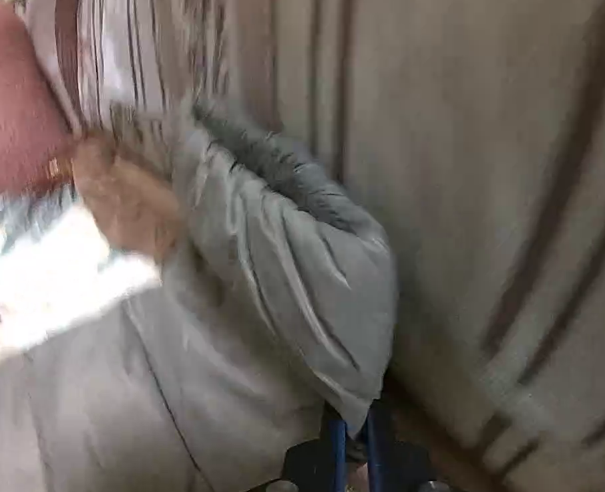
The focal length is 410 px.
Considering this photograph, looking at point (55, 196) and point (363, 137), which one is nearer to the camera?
point (363, 137)

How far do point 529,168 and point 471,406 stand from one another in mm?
84

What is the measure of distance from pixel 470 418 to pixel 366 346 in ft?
0.18

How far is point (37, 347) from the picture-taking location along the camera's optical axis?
20.5 cm

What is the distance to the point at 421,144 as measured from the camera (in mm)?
97

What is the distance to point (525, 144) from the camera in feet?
0.24

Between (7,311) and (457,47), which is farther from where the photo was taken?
(7,311)

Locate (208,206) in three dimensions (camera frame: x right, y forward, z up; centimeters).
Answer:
(-2.9, 12.2, 1.2)

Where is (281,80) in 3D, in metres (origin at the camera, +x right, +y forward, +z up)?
(-0.008, 0.134, 0.057)

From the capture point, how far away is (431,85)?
0.285ft

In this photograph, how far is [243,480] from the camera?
0.14 metres

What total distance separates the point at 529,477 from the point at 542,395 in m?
0.04

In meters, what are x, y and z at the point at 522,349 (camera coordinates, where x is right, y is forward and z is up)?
(0.057, 0.093, -0.026)

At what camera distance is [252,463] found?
14.0 centimetres

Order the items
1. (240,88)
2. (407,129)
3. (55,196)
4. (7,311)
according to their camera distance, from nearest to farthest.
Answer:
(407,129) → (240,88) → (7,311) → (55,196)

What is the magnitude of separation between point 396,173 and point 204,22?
120mm

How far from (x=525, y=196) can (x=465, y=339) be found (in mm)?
51

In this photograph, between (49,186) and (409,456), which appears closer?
(409,456)

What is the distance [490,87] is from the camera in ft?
0.24

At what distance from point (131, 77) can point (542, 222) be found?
264 millimetres

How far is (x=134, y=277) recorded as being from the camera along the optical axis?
0.23 metres

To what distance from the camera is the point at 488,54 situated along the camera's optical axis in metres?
0.07

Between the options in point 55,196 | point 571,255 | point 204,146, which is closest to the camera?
point 571,255
